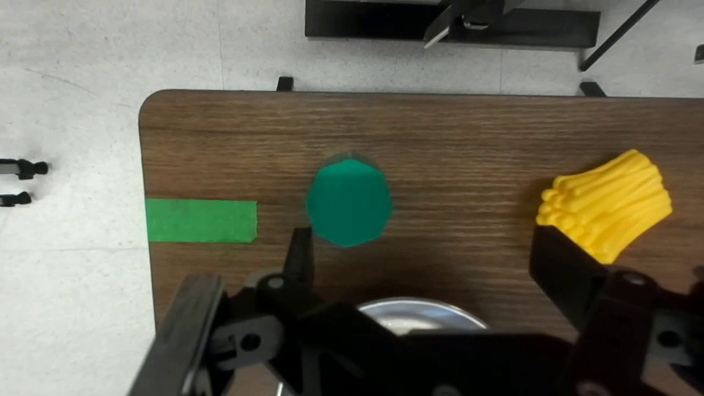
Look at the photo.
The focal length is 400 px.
Operator: Using depth, how far is the table at (451,126) from the surface at (296,78)? No need to be exact. Say it as you would aloud. If something is missing from the image, reply 'N/A'.
Robot: Twenty-eight inches
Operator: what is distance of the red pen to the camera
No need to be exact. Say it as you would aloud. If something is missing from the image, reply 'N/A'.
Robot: N/A
Operator: Measure the surface at (304,147) to the green tape at (201,220), straight line. No need to be exact. Say it as you would aloud. If something is missing from the image, reply 'N/A'.
Robot: Three inches
